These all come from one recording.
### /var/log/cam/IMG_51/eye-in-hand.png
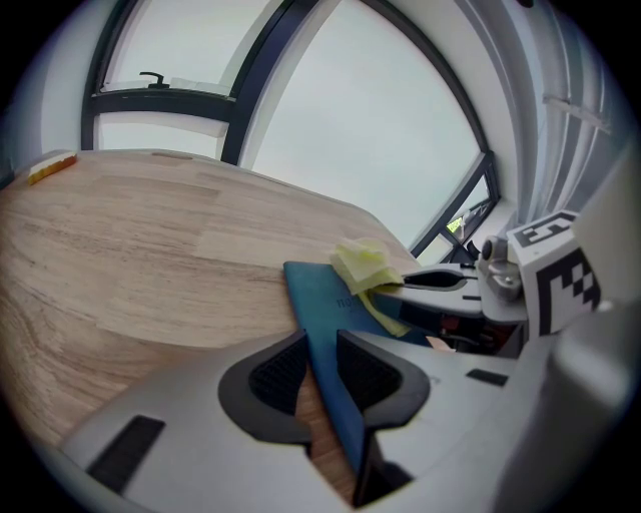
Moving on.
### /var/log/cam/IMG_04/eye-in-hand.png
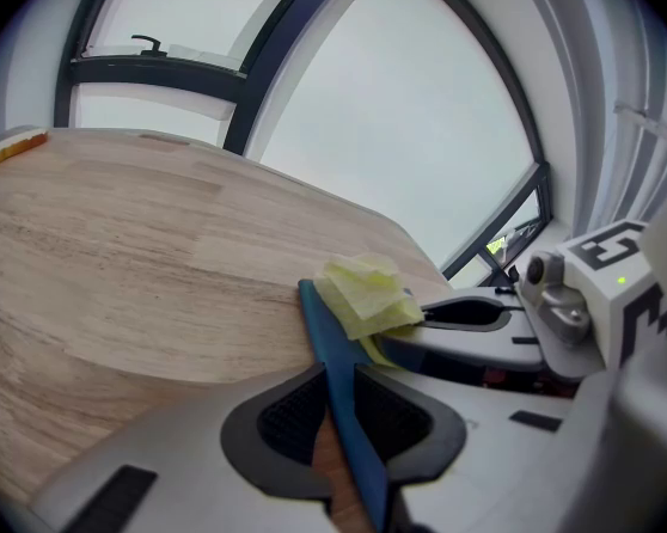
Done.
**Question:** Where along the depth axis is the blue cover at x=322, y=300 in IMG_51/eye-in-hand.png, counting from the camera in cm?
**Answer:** 13.3 cm

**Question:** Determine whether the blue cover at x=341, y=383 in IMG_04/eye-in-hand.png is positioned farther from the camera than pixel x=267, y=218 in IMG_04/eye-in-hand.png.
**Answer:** no

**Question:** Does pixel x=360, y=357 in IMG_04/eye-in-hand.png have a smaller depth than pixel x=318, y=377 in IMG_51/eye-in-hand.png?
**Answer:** no

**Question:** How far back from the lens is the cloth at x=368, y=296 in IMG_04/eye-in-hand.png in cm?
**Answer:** 11.3 cm

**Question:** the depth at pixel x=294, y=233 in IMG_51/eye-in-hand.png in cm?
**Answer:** 21.5 cm

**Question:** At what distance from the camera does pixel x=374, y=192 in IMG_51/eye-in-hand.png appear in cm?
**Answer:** 91.5 cm

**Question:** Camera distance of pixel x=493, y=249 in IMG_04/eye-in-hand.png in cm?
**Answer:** 141.8 cm

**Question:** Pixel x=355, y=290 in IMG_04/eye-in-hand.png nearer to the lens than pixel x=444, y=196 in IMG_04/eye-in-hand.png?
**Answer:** yes

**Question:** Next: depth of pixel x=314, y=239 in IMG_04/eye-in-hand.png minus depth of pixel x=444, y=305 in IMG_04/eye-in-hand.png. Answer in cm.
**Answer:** 10.6 cm

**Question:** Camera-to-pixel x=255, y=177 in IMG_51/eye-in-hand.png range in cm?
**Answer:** 32.7 cm

